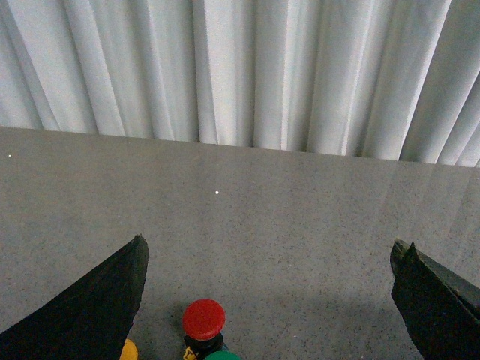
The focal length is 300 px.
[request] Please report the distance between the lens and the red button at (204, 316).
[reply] 262 mm.
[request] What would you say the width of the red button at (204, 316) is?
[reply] 36 mm.
